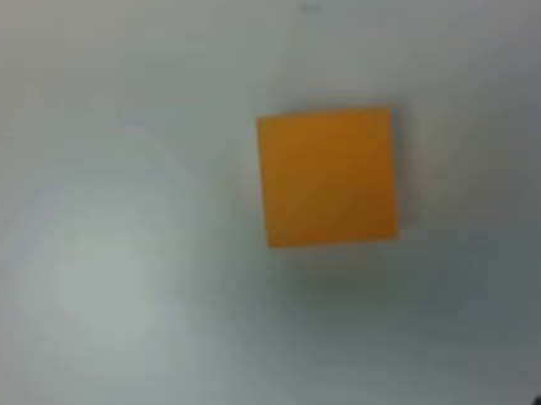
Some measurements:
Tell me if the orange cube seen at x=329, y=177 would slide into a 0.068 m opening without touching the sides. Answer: yes
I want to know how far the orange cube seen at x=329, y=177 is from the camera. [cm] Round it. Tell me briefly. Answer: The range from the camera to the orange cube seen at x=329, y=177 is 24 cm.
